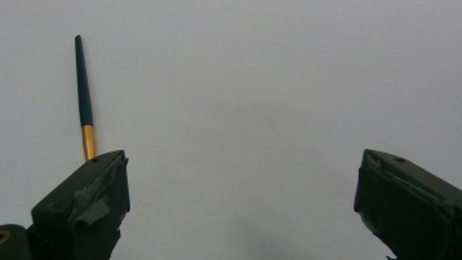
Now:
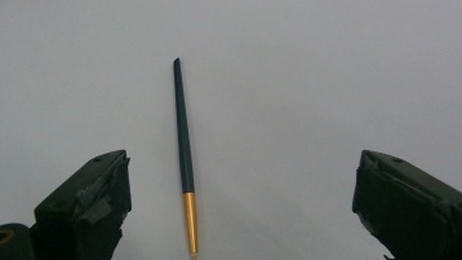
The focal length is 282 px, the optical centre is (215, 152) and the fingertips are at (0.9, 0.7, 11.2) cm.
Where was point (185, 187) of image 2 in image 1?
[83, 122]
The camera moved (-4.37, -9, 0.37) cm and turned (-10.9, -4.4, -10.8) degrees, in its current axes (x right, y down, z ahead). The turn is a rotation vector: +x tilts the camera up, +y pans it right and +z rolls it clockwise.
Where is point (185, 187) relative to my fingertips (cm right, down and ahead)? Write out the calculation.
In image 1: (83, 122)
Lens distortion: small
With the camera's turn undone = (83, 122) rotated by (10.9, 4.4, 10.8) degrees = (116, 45)
Disparity in y = 45 - 187 = -142 px
Pixels from centre = 45 - 152 = -107 px
Depth = (focal length * move down - pixels from centre * move ahead) / disparity = (282 * (-9) - (-107) * 0.37) / (-142) = (-2538 - (-39.59)) / (-142) = -2498.41 / (-142) = 17.6 cm
Right of the camera = (x - centre x) * depth / focal length = (185 - 215) * 17.6 / 282 = -1.9 cm
Down from the camera = (y - centre y) * depth / focal length = (187 - 152) * 17.6 / 282 = 2.2 cm
Offset = (right, down, depth) - fingertips = (-1.9, 2.2, 17.6) - (0.9, 0.7, 11.2) = (-2.8, 1.5, 6.4) cm
Between the fingers? no
